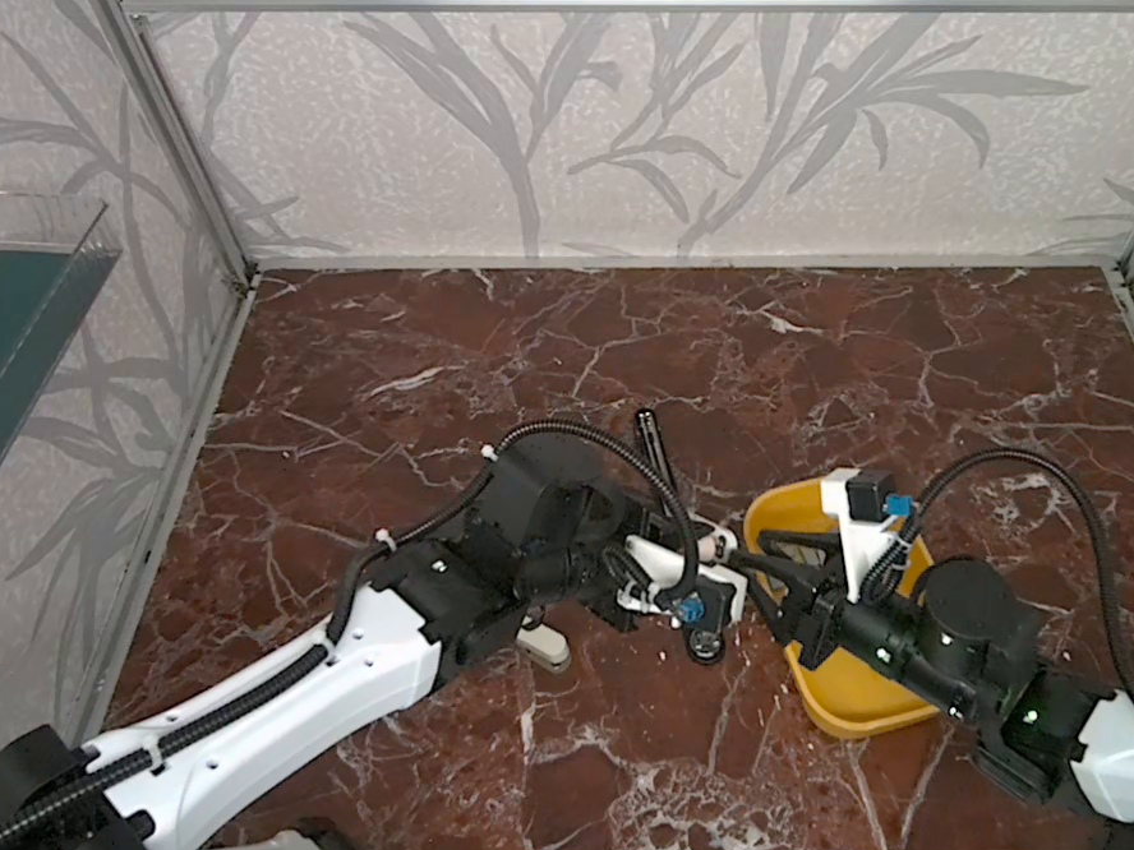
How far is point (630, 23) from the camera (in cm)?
102.0
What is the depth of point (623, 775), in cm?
83.7
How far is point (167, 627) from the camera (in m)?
0.926
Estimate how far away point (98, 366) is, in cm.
97.9
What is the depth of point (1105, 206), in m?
1.217
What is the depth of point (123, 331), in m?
1.024
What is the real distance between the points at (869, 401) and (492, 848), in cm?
61.6
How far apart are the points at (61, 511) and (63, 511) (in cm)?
0.3
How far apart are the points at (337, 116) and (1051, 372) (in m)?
0.903
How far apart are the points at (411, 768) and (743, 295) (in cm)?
67.0
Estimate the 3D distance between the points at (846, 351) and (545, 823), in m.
0.627
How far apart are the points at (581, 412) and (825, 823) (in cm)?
49.3
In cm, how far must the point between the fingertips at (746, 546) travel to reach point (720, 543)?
2.1
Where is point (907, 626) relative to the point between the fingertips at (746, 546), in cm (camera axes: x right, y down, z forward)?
10.6, 3.7, -9.5
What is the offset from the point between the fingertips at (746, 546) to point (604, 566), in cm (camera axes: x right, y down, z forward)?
-11.2, -0.6, -9.5
